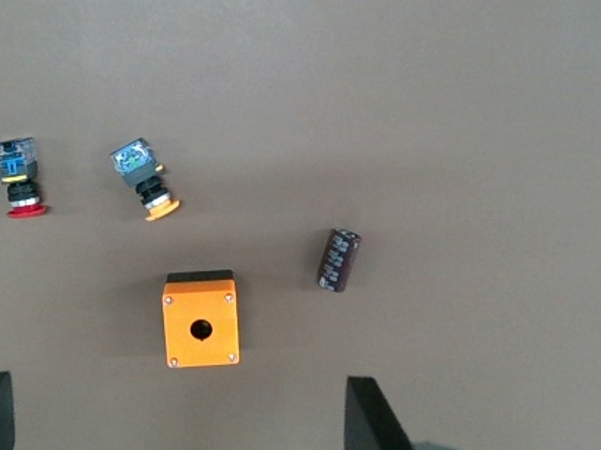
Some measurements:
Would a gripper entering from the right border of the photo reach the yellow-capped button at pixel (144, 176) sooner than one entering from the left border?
no
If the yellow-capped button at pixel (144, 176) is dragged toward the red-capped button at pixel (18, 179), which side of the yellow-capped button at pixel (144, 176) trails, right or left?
right
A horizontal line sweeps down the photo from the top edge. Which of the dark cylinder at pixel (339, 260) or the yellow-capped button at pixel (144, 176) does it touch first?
the yellow-capped button
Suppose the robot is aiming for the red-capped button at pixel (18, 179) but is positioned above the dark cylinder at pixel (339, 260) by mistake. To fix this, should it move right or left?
left
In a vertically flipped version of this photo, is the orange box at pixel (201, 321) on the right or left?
left
